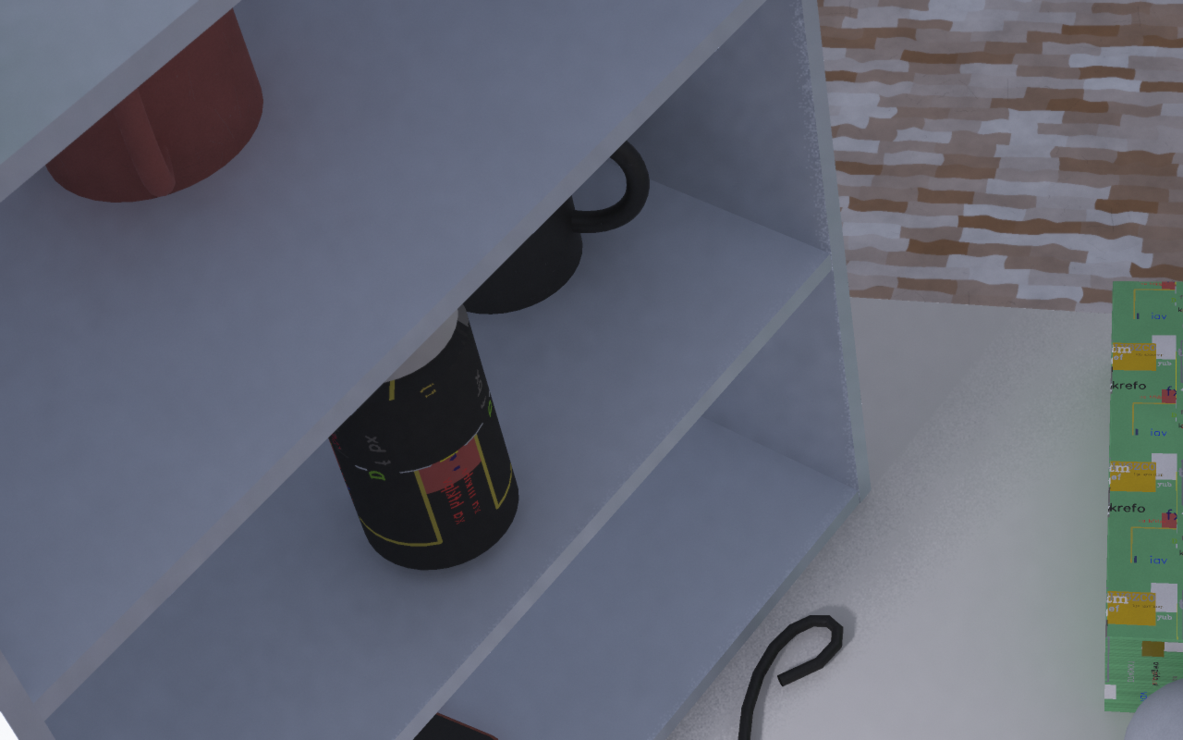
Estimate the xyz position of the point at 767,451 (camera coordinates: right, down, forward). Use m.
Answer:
(0.088, 0.041, 1.105)

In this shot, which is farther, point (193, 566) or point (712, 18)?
point (712, 18)

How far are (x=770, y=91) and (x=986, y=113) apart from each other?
5.792ft

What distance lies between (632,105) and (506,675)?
1.130ft

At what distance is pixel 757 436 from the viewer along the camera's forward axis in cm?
110.6

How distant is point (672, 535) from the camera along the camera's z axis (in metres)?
1.08

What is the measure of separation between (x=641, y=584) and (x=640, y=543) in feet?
0.08

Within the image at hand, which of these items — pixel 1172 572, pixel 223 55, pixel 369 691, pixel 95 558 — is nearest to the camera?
pixel 95 558

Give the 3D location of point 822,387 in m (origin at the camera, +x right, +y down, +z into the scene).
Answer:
(0.108, 0.008, 1.037)

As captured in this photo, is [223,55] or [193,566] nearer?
[193,566]

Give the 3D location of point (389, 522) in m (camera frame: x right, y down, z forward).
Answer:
(-0.078, 0.058, 0.853)

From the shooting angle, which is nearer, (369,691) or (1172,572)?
(369,691)

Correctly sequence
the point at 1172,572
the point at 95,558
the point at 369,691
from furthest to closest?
1. the point at 1172,572
2. the point at 369,691
3. the point at 95,558

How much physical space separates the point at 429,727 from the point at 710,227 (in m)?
0.26

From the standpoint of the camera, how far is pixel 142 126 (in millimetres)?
741

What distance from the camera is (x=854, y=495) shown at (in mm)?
1078

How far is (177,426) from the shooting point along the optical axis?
72.6 cm

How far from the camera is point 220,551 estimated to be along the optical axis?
0.90 meters

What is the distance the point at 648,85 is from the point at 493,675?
13.73 inches

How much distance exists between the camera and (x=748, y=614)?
1.04 m

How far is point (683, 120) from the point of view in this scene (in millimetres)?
963

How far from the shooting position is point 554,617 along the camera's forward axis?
1.06 meters

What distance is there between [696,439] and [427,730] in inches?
8.22
